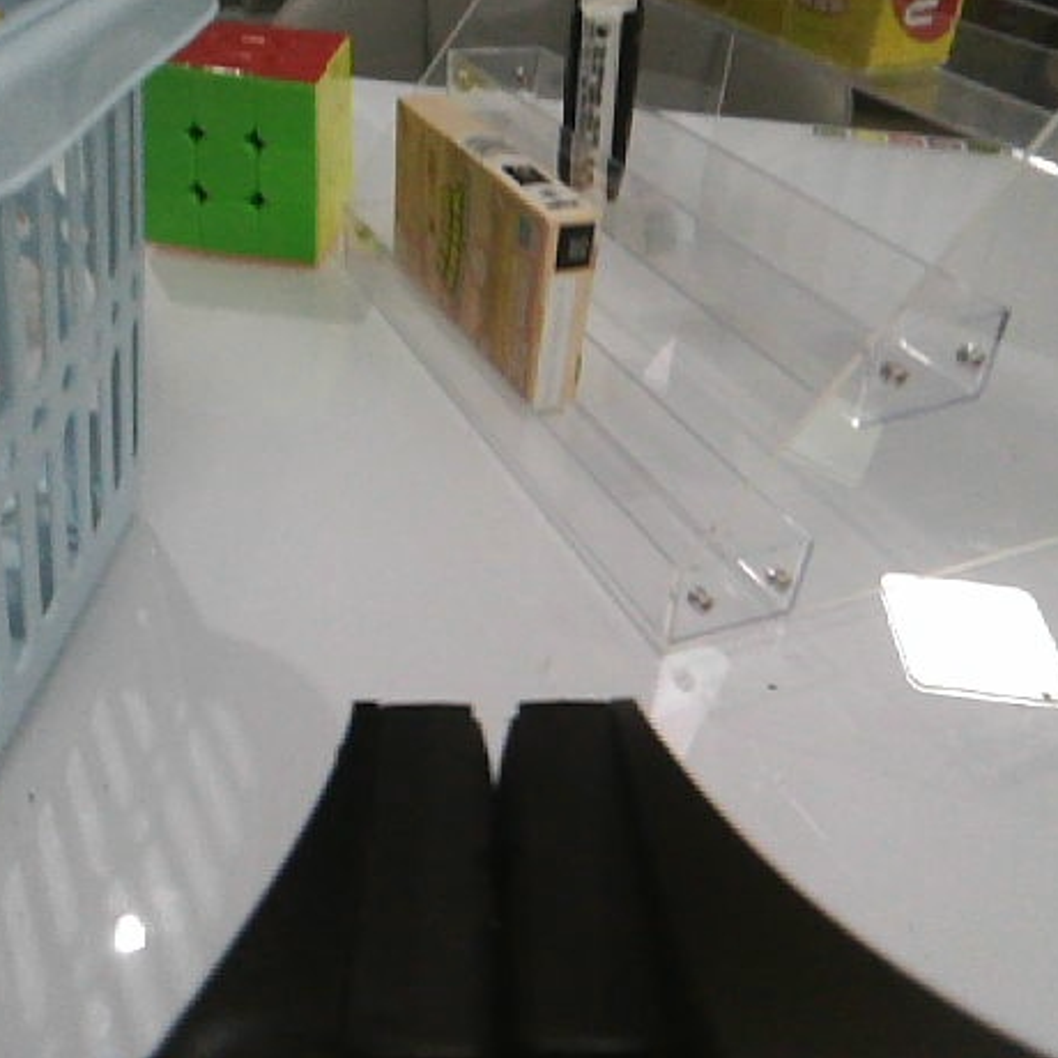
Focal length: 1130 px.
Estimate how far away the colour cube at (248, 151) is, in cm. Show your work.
True size ~ 12.0 cm
Endpoints: (248, 24), (248, 258)
Size in pixels = 258 - 24 = 234 px
Depth = focal length * true size / size in pixels = 1130 * 12.0 / 234 = 57.9 cm
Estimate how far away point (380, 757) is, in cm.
9.9
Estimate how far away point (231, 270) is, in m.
0.570
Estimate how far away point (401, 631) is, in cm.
36.2
